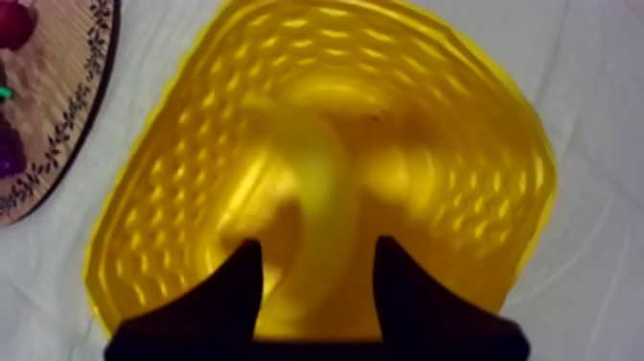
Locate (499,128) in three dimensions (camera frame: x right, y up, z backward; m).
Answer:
(0.087, 0.028, -0.180)

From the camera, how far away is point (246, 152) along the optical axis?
23.1cm

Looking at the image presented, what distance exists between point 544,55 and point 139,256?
0.33 metres

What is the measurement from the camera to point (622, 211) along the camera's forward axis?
0.868 feet

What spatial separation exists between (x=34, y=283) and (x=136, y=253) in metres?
0.18

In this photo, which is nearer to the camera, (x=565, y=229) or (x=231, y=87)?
(x=231, y=87)

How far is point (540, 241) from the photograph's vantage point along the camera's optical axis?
0.856 ft

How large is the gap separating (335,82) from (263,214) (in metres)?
0.10

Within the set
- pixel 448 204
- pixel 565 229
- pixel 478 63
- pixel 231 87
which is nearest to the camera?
pixel 478 63

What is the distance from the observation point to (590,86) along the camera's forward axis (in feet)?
0.86

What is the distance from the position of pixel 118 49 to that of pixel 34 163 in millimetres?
117

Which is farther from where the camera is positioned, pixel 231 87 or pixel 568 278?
pixel 568 278

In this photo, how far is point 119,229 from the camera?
0.16 metres

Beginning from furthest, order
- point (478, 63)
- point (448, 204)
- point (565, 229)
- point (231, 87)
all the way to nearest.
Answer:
point (565, 229) → point (448, 204) → point (231, 87) → point (478, 63)

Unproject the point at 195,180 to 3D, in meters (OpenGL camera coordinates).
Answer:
(-0.079, 0.001, -0.205)

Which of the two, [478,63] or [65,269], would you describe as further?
[65,269]

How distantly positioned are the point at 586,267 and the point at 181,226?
0.32m

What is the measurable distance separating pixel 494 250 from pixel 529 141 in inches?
2.46

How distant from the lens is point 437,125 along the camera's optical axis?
0.21m

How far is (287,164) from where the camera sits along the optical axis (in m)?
0.24

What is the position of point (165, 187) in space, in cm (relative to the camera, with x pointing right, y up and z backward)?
(-8.7, -0.3, -18.1)

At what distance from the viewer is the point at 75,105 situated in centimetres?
23.3

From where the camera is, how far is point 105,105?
245 millimetres
